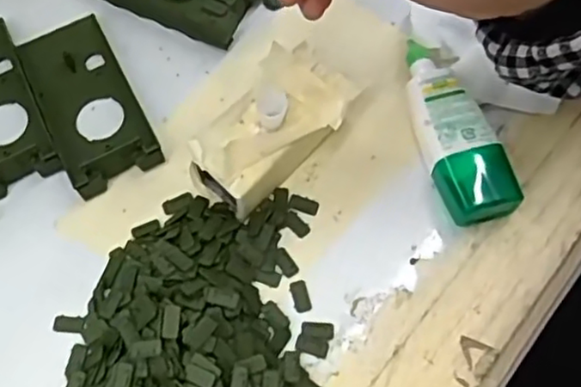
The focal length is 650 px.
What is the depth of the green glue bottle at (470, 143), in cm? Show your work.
Opposite edges: (408, 38), (498, 218)
Actual span ≈ 9.7 cm
Span in pixels = √((498 - 408)² + (218 - 38)²) = 201 px
Depth = focal length × actual span / span in pixels = 650 × 9.7 / 201 = 31.4 cm
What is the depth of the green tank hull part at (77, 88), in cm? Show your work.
Opposite edges: (53, 30), (120, 174)
Actual span ≈ 8.3 cm
Span in pixels = √((120 - 53)² + (174 - 30)²) = 159 px
Depth = focal length × actual span / span in pixels = 650 × 8.3 / 159 = 33.9 cm
